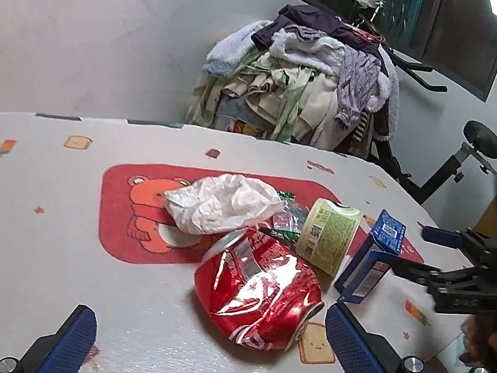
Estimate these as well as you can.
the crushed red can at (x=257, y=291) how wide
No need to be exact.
10 cm
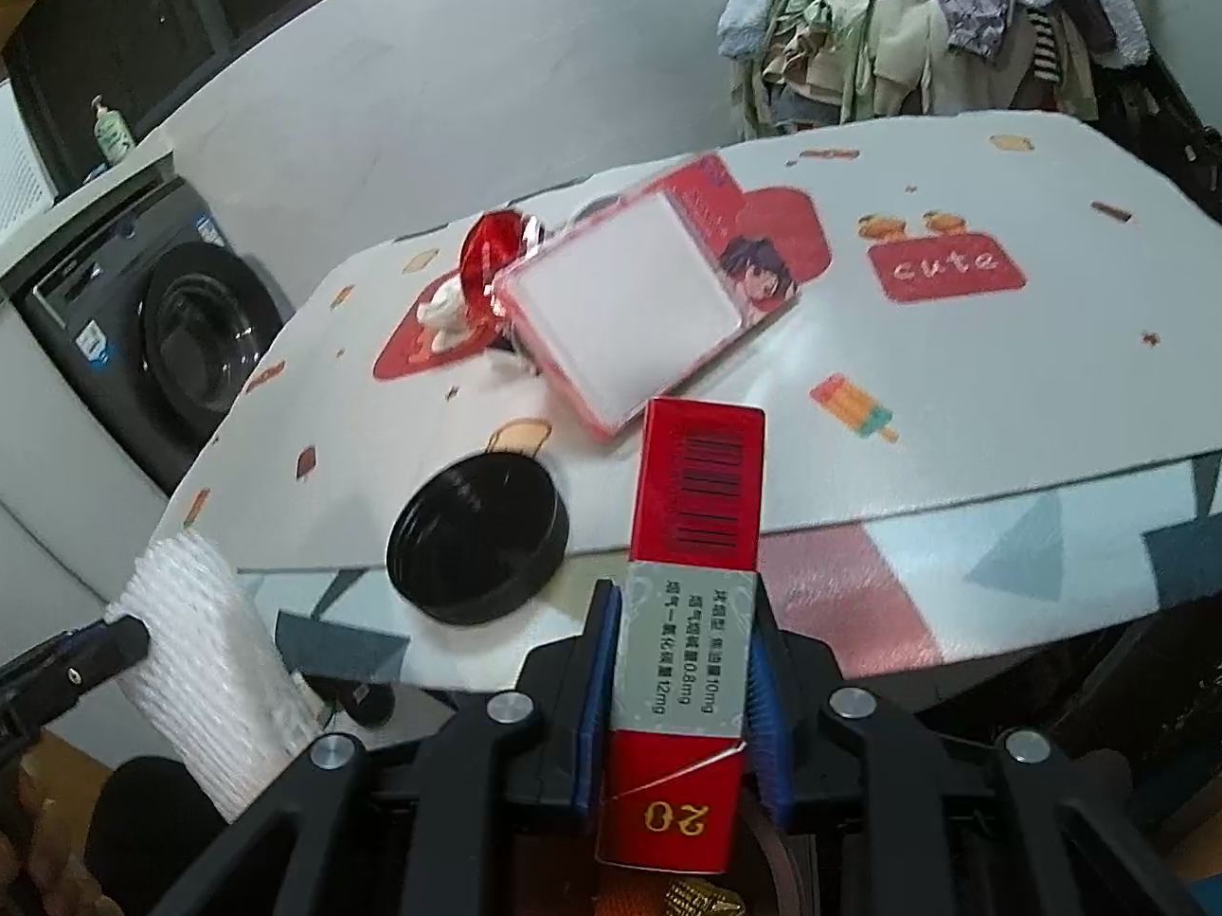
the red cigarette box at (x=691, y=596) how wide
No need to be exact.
2 cm
